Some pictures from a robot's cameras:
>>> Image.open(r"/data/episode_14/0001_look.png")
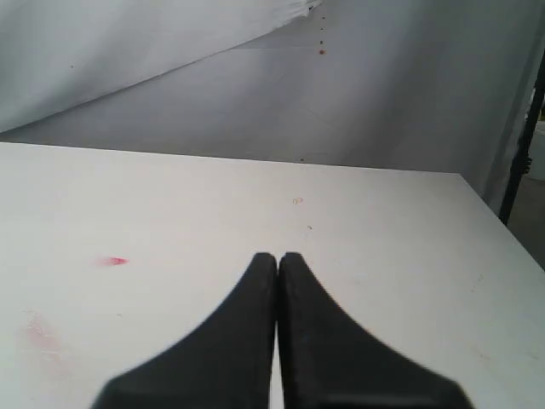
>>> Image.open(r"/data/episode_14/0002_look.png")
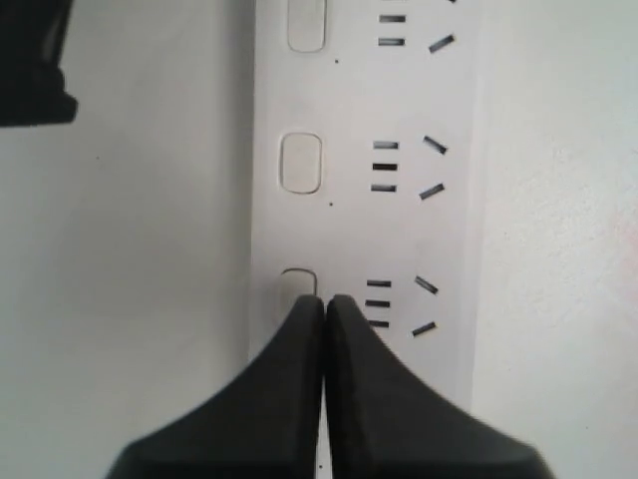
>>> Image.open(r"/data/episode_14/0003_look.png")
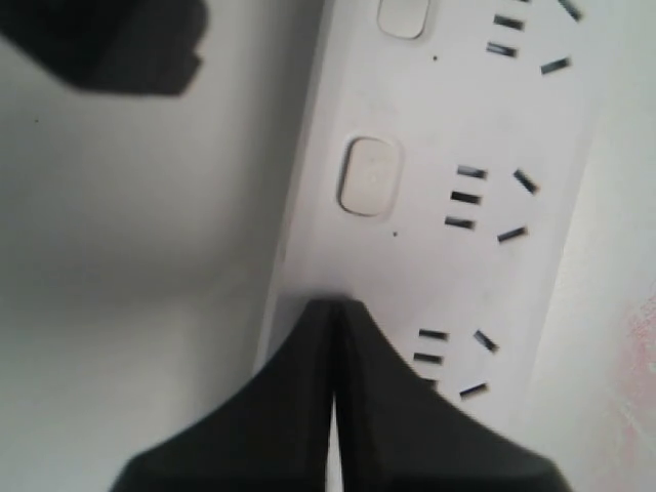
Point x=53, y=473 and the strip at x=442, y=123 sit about 132mm from each other.
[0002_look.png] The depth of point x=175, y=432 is 62mm.
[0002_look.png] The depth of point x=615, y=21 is 160mm.
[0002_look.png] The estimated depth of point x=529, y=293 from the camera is 173mm.
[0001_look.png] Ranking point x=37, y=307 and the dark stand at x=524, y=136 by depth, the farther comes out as the dark stand at x=524, y=136.
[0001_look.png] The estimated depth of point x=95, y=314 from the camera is 365mm.
